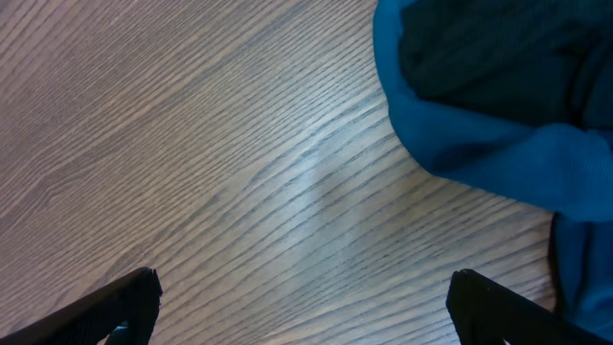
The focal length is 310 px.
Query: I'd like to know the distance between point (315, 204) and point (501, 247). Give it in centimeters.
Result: roughly 12.9 centimeters
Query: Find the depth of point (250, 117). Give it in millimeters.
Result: roughly 239 millimeters
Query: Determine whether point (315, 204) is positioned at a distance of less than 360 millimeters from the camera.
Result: yes
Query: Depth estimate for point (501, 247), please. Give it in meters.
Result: roughly 0.207 meters
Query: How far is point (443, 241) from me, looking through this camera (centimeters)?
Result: roughly 21.5 centimeters
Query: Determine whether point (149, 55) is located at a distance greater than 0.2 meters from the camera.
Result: yes
